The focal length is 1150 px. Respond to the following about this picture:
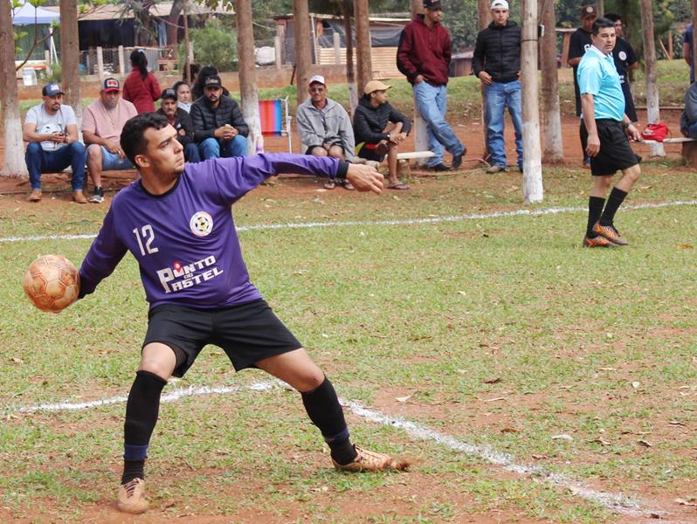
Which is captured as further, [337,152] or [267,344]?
[337,152]

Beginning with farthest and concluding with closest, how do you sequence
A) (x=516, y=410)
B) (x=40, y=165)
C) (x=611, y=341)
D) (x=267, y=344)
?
(x=40, y=165) > (x=611, y=341) > (x=516, y=410) > (x=267, y=344)

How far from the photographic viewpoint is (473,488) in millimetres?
4949

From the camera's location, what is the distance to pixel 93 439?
231 inches

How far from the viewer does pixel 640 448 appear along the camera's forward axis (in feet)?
17.8

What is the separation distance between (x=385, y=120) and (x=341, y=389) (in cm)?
982

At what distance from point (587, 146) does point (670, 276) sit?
179 cm

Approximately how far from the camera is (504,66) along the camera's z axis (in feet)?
53.5

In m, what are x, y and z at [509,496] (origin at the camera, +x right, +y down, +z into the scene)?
(0.68, 0.99, 4.83)

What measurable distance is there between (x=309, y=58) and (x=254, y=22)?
28.1m

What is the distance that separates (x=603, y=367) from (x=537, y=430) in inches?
51.1

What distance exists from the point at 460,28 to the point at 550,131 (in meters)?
37.4

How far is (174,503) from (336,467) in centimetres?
79

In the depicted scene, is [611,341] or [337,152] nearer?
[611,341]

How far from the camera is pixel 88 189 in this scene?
618 inches

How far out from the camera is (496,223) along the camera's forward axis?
514 inches

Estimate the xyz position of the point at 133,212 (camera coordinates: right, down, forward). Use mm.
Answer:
(-950, -218, 5066)

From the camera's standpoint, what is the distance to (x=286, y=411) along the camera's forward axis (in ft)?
20.6

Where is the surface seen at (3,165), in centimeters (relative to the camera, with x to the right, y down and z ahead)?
(-526, -147, 1748)

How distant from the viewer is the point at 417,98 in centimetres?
1703

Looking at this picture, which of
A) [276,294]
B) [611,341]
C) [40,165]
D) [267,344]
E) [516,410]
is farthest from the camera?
[40,165]

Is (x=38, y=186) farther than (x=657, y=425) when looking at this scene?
Yes

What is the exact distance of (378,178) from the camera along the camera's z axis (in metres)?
5.12
